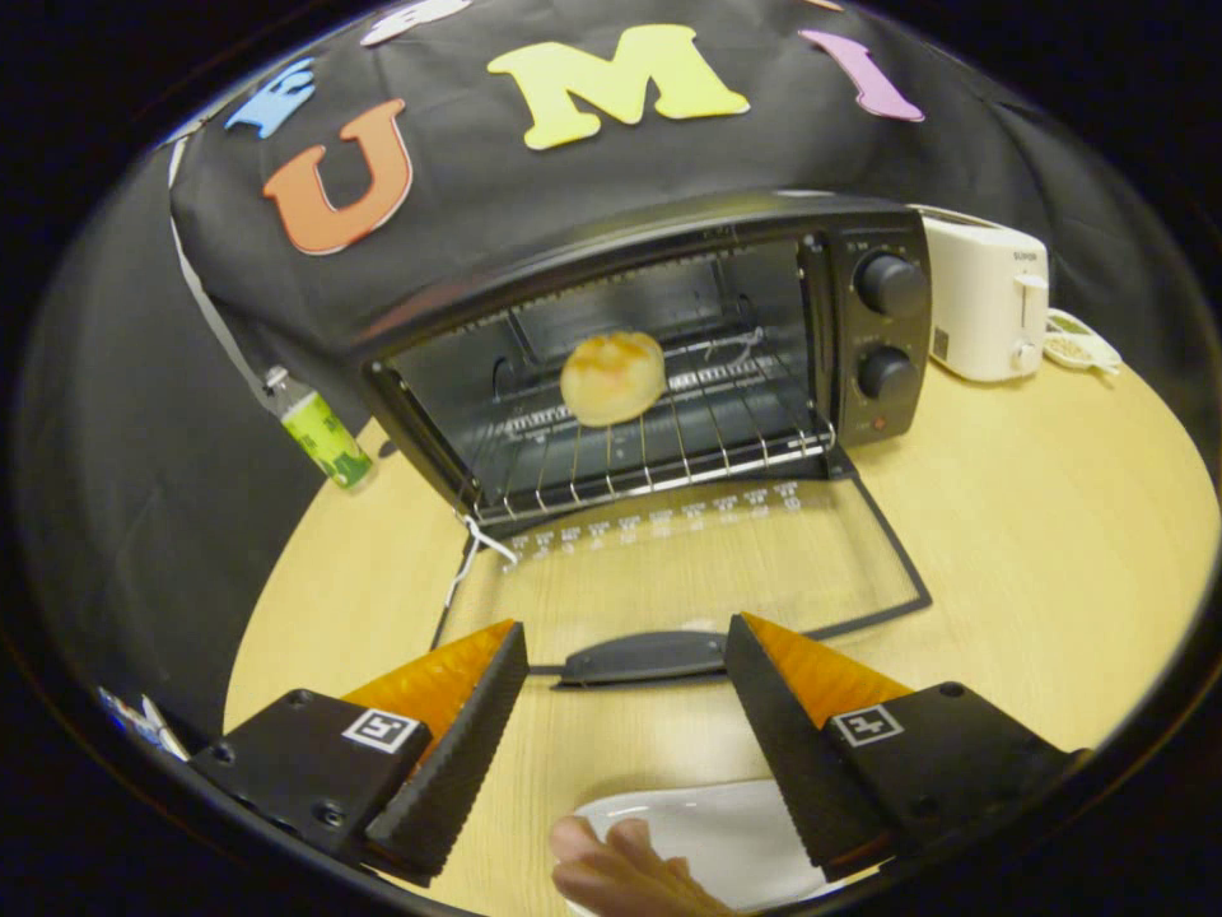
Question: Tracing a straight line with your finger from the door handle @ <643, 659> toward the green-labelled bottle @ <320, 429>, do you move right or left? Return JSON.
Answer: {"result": "left"}

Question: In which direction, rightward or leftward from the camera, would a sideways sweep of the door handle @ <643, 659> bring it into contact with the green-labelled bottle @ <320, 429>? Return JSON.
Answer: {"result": "leftward"}

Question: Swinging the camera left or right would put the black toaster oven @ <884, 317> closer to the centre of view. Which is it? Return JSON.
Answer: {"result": "right"}

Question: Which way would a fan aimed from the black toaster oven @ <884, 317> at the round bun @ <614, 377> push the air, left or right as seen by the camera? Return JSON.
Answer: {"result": "left"}

